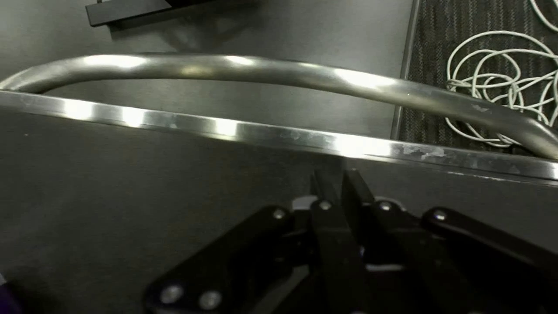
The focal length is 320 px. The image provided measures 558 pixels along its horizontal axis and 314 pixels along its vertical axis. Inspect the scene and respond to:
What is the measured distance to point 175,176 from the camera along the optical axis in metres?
0.218

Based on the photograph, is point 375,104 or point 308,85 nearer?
point 308,85

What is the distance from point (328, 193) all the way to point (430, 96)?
0.679ft

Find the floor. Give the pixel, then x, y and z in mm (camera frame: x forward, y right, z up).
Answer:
[430,52], at (1011, 475, 330)

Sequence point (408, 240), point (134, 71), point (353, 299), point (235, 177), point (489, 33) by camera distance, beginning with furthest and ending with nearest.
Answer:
1. point (489, 33)
2. point (134, 71)
3. point (235, 177)
4. point (408, 240)
5. point (353, 299)

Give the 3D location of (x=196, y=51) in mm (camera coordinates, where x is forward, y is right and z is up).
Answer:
(1043, -272, 343)

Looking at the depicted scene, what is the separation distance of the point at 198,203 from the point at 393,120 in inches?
36.72

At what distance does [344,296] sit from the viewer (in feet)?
0.239

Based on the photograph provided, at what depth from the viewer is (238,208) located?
0.721 feet

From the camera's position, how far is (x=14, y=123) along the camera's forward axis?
0.217 m

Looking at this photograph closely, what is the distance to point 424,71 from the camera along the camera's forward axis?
3.334 feet

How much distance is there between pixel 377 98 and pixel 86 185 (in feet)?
0.827

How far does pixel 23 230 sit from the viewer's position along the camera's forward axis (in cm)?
22.5

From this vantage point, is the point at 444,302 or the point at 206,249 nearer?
the point at 444,302

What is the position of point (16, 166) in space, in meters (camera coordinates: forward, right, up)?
(0.220, -0.181, -0.007)

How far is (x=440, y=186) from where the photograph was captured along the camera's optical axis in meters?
0.212

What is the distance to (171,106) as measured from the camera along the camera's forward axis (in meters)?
1.060

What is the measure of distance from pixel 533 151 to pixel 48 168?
0.397 meters
